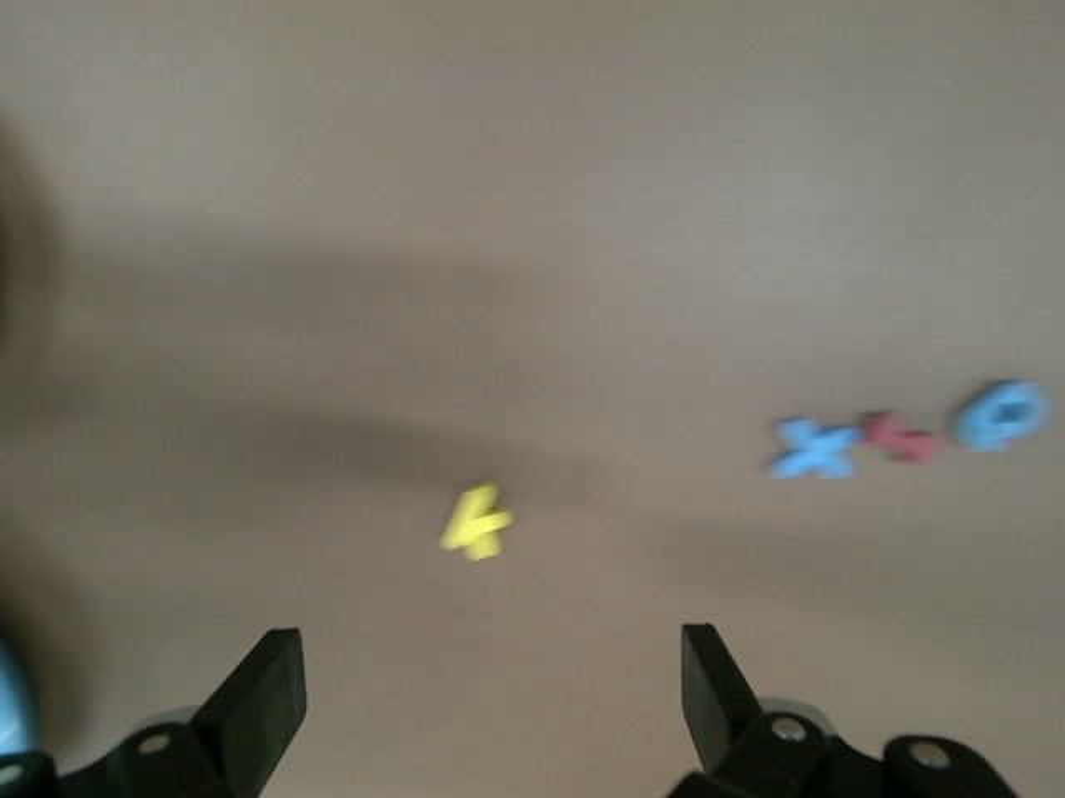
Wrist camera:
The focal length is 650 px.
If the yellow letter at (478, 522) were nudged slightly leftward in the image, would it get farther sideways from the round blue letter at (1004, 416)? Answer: yes
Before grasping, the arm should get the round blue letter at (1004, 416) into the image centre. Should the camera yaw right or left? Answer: right
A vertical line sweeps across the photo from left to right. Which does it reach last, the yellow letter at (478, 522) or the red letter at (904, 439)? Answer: the red letter
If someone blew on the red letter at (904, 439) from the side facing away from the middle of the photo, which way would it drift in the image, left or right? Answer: left
